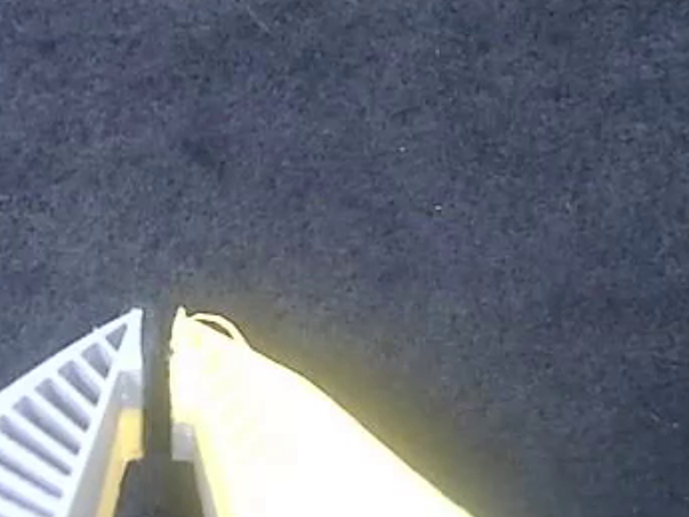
Depth to the surface at (638, 230), please.
Answer:
5.8 inches.
Next: depth of the surface at (476, 38) minus depth of the surface at (264, 470).
Answer:
2.0 inches.
How far is the surface at (62, 90) from the surface at (34, 28)?
Answer:
0.4 inches.
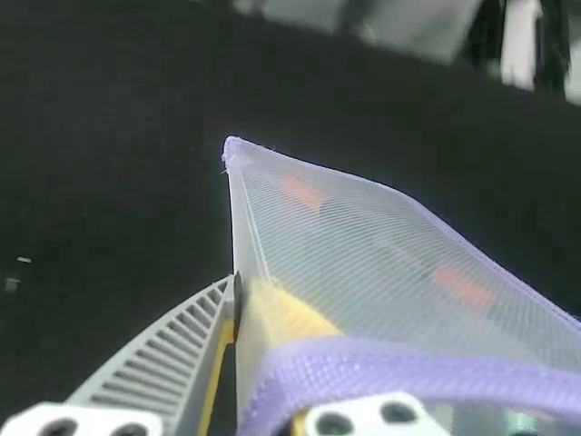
Depth to the surface at (388, 175), please.
Answer:
13.6 inches.
How far is the surface at (127, 261) from the surface at (417, 192)?
Answer:
9.3 inches.
